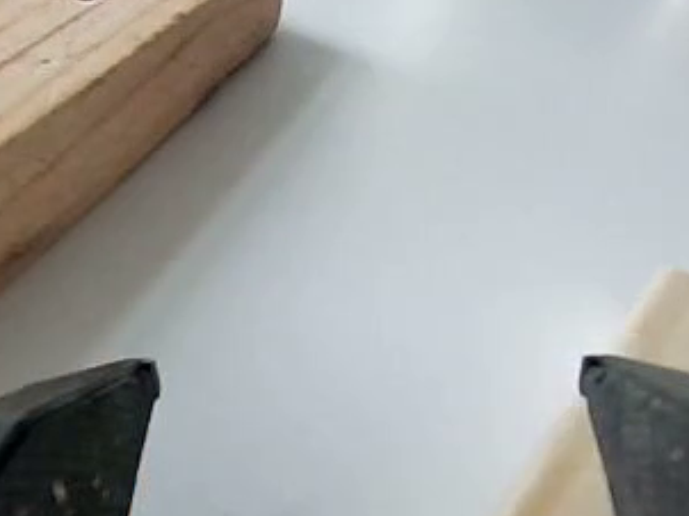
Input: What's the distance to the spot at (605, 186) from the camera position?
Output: 21.2 centimetres
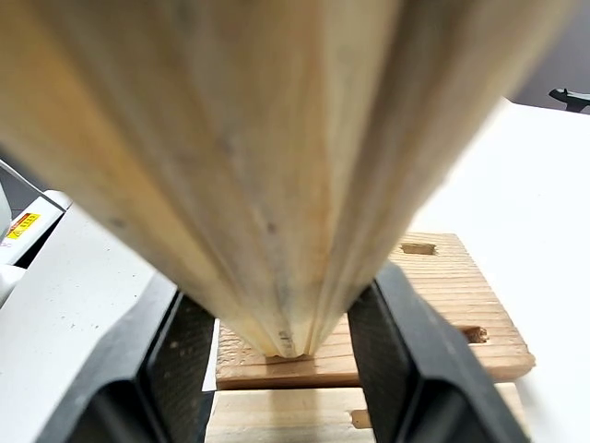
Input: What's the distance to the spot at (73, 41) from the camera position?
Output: 3.1 centimetres
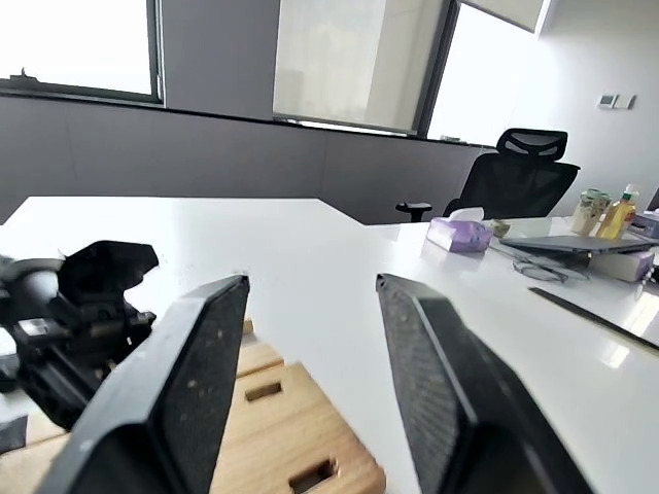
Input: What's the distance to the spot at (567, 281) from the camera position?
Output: 65.7 centimetres
